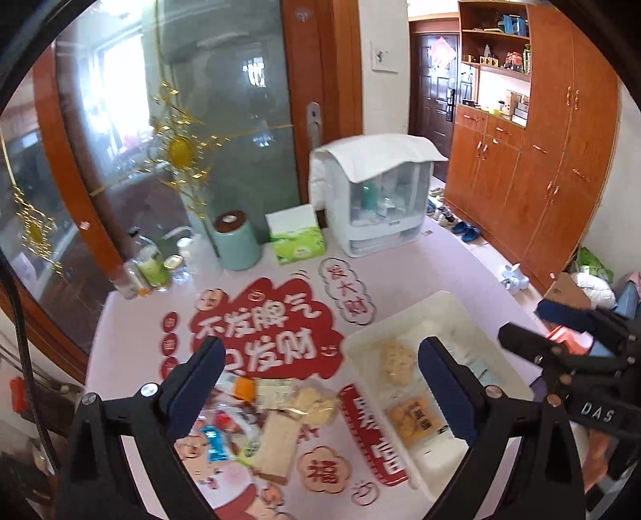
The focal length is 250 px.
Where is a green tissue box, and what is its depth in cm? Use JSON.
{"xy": [297, 237], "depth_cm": 62.2}
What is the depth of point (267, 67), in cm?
42.8
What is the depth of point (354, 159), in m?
0.458
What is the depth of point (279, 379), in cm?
42.5
